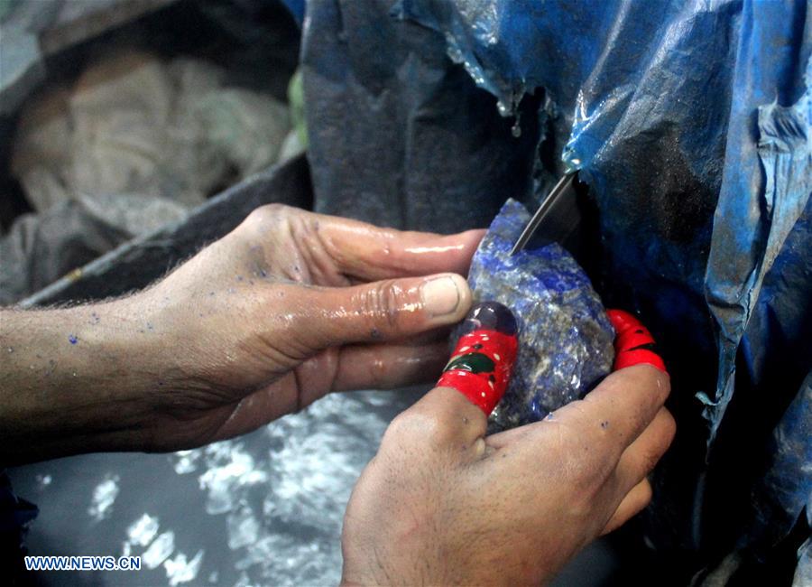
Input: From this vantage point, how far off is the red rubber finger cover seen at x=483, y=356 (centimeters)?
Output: ~38.8 centimeters.
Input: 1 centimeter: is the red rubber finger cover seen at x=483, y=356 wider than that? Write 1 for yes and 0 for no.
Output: 1
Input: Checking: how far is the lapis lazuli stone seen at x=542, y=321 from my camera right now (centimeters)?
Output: ~40.9 centimeters.
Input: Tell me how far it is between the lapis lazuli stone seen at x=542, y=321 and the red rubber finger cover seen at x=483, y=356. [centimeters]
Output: ~3.4 centimeters.
